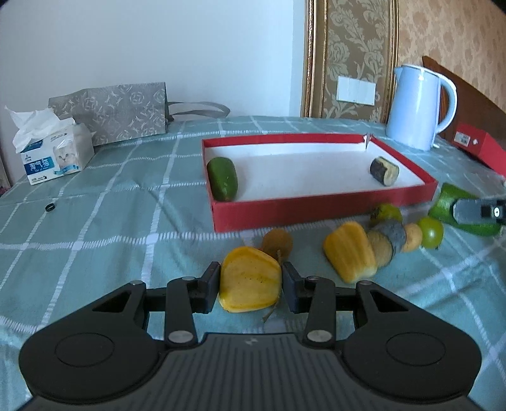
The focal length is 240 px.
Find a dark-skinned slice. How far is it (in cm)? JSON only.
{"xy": [387, 242], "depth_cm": 17.1}
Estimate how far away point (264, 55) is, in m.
0.687
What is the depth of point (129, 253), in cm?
19.4
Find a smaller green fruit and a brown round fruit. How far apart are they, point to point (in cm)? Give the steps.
Smaller green fruit: at (223, 179), depth ~ 25.2 cm
Brown round fruit: at (278, 242), depth ~ 17.9 cm
Difference across the image ~ 7.7 cm
Depth difference = 25.2 - 17.9 = 7.3 cm
Total distance = sqrt(difference across the image**2 + depth difference**2) = sqrt(7.7**2 + 7.3**2) = 10.6 cm
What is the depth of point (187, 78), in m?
0.678
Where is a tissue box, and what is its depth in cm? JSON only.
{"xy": [55, 155], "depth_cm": 30.1}
